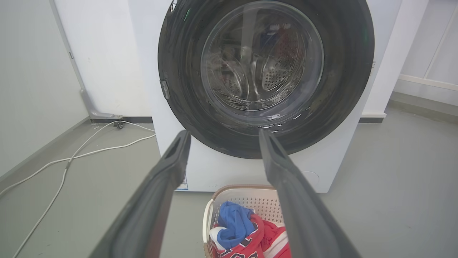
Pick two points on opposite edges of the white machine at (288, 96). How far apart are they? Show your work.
Actual size: about 59.5 cm
Edge pixels: (150, 96), (368, 96)
Size in pixels = 368 - 150 = 218 px
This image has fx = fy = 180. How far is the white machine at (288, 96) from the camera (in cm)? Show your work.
Depth = focal length * actual size / size in pixels = 180 * 59.5 / 218 = 49.1 cm
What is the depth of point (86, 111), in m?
1.14
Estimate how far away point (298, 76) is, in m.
0.49
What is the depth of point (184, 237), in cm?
55.9
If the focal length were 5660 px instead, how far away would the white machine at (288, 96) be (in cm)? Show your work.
Depth = focal length * actual size / size in pixels = 5660 * 59.5 / 218 = 1544.8 cm
